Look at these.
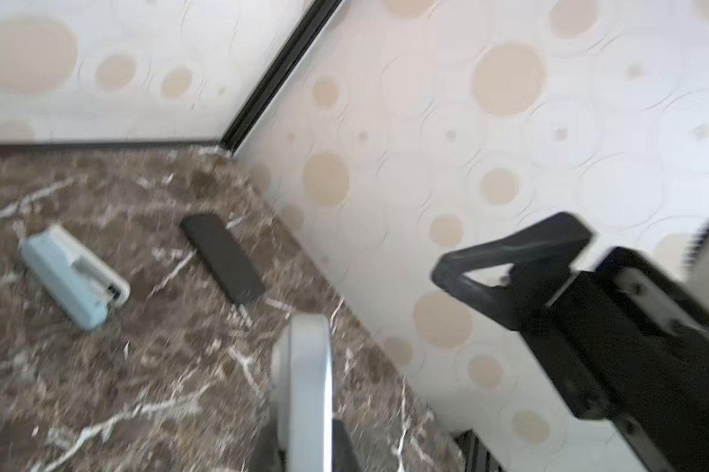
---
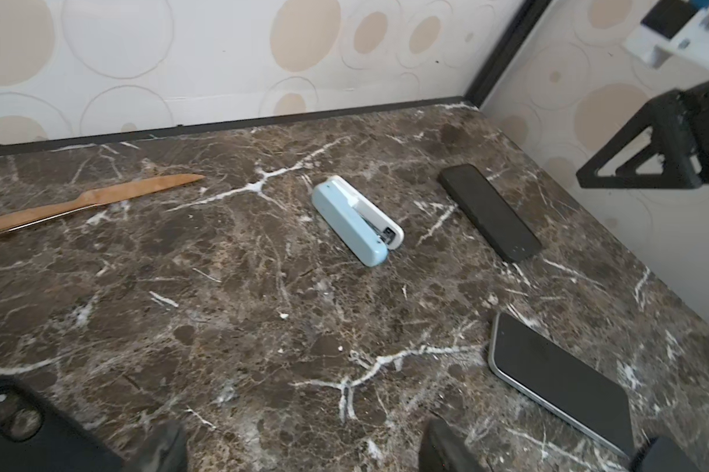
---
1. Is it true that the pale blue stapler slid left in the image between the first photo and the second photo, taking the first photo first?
no
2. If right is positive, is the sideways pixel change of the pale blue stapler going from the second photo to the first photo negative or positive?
negative
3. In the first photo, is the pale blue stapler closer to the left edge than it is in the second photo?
yes
